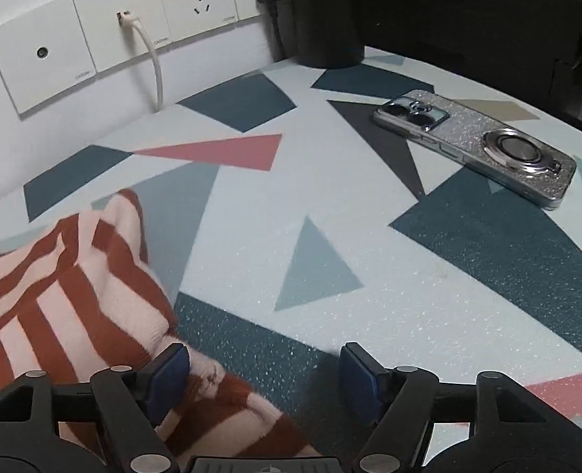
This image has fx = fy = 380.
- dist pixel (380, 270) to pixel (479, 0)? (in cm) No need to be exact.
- 36 cm
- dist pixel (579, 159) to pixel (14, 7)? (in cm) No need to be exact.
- 52 cm
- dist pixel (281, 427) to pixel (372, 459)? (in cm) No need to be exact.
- 10 cm
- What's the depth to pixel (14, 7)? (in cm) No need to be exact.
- 24 cm
